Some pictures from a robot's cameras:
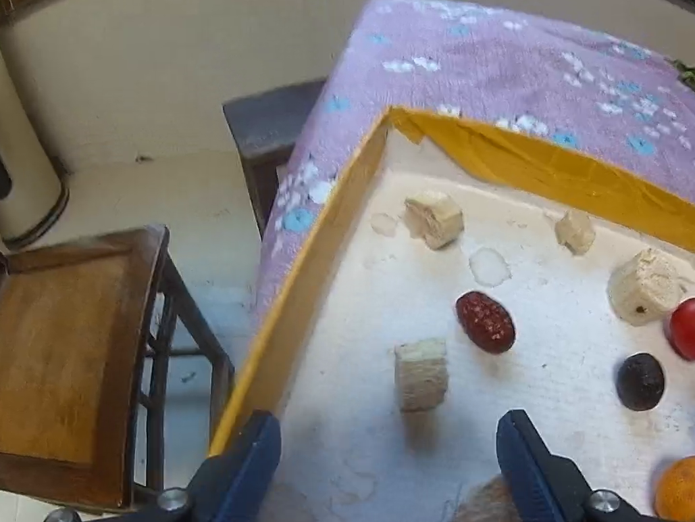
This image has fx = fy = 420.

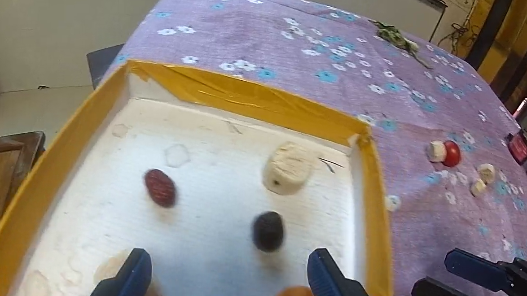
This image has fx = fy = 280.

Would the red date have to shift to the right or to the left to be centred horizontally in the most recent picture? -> right
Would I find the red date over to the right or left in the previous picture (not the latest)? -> right
